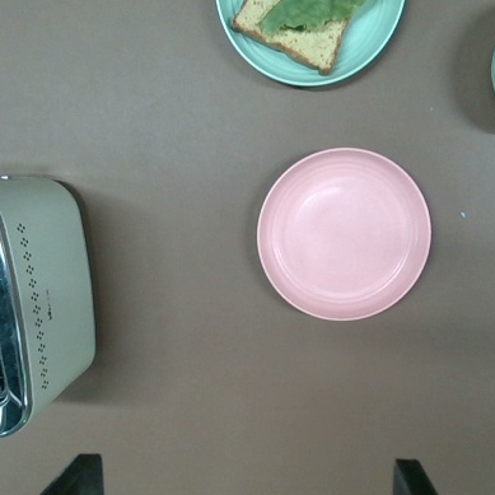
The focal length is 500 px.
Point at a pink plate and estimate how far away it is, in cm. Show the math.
Position in the image: (344, 234)
Endpoints: (257, 234), (432, 234)
Span in the image = 432 - 257 = 175 px
Real span ≈ 20.3 cm
Distance from the camera = focal length × real span / span in the image = 500 × 20.3 / 175 = 58.0 cm
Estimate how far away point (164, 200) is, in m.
0.588
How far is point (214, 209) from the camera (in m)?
0.589
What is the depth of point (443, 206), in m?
0.575
